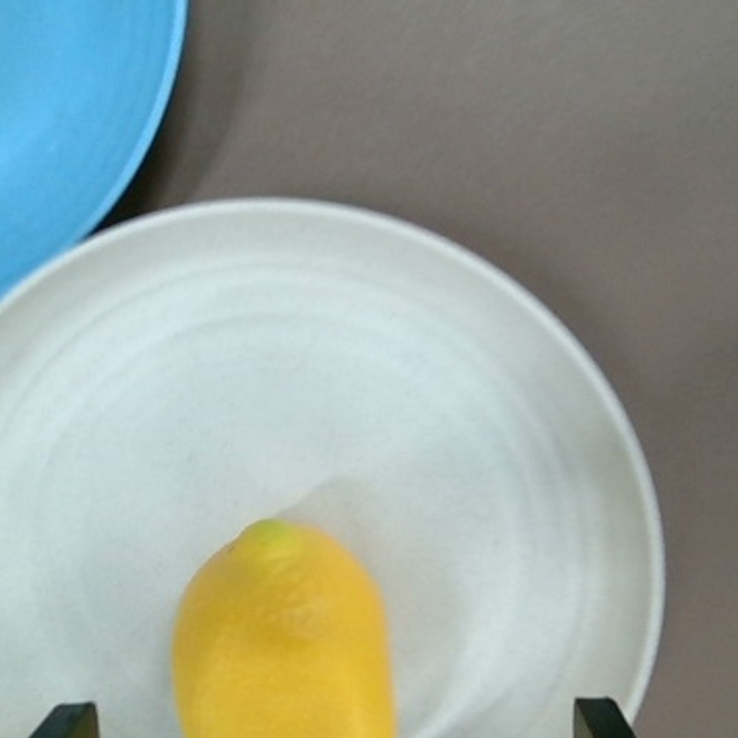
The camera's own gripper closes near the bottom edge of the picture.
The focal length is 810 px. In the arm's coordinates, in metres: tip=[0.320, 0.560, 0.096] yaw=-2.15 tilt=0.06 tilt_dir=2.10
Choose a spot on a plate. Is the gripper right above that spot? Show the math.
Plate: at (226, 365)
Going straight down, the gripper lands at: (348, 644)
Gap right in the picture ≈ -0.038 m
Gap up in the picture ≈ 0.064 m
Picture right, in the arm's axes = (cos(yaw), sin(yaw)) = (cos(-2.15), sin(-2.15)) = (-0.547, -0.837)
Picture up, in the arm's axes = (-sin(yaw), cos(yaw)) = (0.837, -0.547)
Move = gap right × picture right + gap up × picture up = -0.038 × (-0.547, -0.837) + 0.064 × (0.837, -0.547) = (0.074, -0.003) m
Goal = tip + move = (0.320, 0.560) + (0.074, -0.003) = (0.394, 0.557) m
Length of the move = √(0.074² + (-0.003)²) = 0.074 m
Lined up (within 0.02 m)? 0.074 ≥ 0.02, so no
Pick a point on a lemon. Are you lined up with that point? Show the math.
Lemon: at (282, 651)
Going straight down, the gripper lands at: (348, 644)
Gap right in the picture ≈ -0.016 m
Gap up in the picture ≈ 0.000 m
Picture right, in the arm's axes = (cos(yaw), sin(yaw)) = (cos(-2.15), sin(-2.15)) = (-0.547, -0.837)
Picture up, in the arm's axes = (-sin(yaw), cos(yaw)) = (0.837, -0.547)
Move = gap right × picture right + gap up × picture up = -0.016 × (-0.547, -0.837) + 0.000 × (0.837, -0.547) = (0.009, 0.013) m
Goal = tip + move = (0.320, 0.560) + (0.009, 0.013) = (0.329, 0.573) m
Length of the move = √(0.009² + 0.013²) = 0.016 m
Lined up (within 0.02 m)? 0.016 < 0.02, so yes
